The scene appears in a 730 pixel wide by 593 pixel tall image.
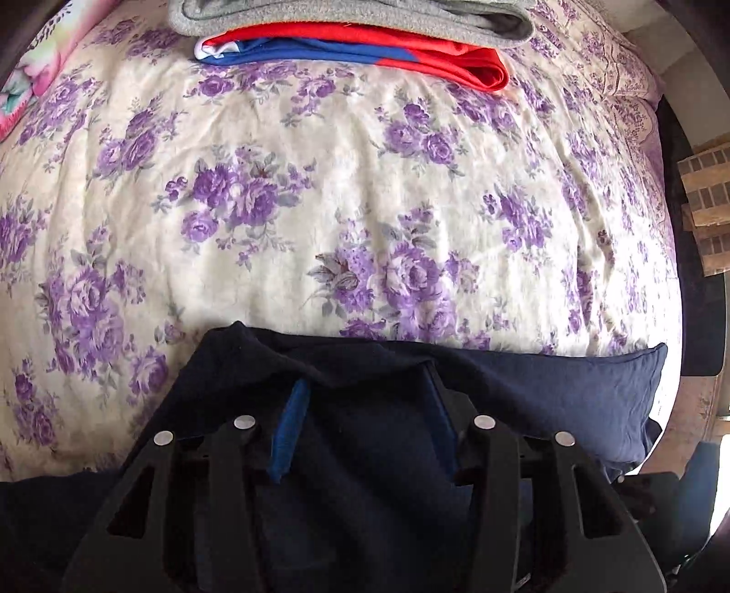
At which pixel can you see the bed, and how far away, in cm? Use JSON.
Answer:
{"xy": [319, 182], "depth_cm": 15.1}

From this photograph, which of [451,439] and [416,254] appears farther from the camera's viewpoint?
[416,254]

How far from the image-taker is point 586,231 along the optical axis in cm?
22.5

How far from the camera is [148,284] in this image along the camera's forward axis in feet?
0.392

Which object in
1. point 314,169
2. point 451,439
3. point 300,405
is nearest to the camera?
point 451,439

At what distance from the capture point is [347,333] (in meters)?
0.152

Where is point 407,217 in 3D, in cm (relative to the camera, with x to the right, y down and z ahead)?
(2.7, -5.0, 16.4)

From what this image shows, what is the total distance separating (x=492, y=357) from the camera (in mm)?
174

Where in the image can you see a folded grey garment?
(346, 18)

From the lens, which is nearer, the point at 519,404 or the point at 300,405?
the point at 300,405

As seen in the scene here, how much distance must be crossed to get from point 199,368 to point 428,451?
134mm

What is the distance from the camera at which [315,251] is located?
0.148 meters

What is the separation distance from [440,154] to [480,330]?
125mm

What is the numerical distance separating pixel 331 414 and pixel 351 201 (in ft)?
0.394

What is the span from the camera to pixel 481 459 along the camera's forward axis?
0.205 ft

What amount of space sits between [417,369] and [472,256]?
8.4 cm

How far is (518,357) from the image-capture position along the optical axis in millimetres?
181

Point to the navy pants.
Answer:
[547, 388]

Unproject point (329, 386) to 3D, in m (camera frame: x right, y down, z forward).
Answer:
(-0.017, 0.045, 0.142)

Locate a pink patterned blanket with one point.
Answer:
[32,86]

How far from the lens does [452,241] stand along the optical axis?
172 millimetres
